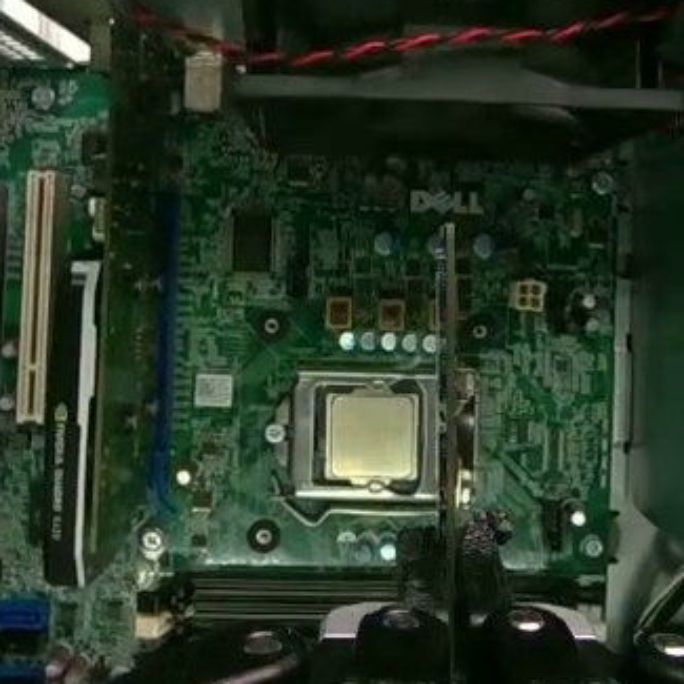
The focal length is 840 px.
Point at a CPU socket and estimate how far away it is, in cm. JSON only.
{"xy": [363, 445], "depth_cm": 29.5}
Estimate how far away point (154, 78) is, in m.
0.267
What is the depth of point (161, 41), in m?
0.267
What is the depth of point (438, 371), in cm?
30.0
